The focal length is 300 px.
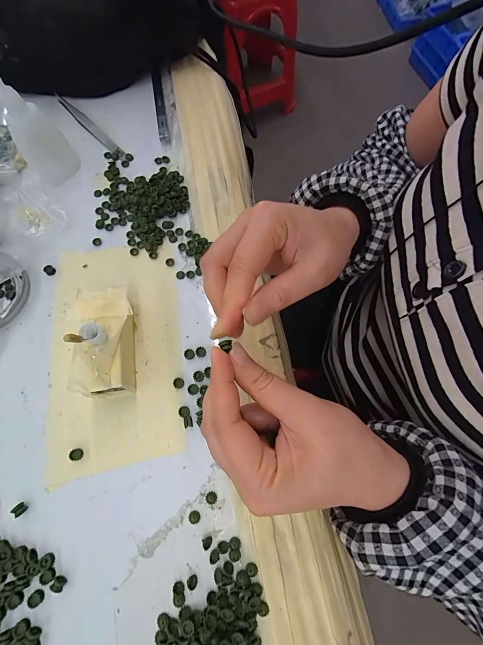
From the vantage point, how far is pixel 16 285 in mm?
273

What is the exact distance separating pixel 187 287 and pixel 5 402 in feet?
0.58

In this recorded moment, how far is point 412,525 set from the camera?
15.1 centimetres

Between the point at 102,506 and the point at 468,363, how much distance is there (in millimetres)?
261

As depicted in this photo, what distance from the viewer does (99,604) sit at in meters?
0.20

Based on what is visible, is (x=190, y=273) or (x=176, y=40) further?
(x=176, y=40)

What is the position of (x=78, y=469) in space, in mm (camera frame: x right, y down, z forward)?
(-124, 111, 226)

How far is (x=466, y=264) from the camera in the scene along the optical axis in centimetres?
17.8

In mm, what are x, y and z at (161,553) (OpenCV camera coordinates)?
(-56, 162, 208)

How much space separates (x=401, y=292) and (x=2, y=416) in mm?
329

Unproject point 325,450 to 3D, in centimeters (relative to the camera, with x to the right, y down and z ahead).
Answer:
(4.4, 6.6, 15.3)

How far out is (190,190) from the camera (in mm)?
307

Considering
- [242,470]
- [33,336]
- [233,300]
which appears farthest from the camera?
[33,336]

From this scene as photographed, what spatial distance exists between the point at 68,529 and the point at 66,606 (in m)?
0.04

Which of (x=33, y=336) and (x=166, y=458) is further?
(x=33, y=336)

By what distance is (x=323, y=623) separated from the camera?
192 millimetres

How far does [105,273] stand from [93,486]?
179mm

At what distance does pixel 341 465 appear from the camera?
0.15 m

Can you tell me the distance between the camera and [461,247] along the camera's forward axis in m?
0.18

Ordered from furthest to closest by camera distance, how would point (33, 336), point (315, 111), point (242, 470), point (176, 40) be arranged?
point (315, 111)
point (176, 40)
point (33, 336)
point (242, 470)

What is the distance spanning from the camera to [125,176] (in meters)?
0.31

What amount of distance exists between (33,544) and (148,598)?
8.9cm
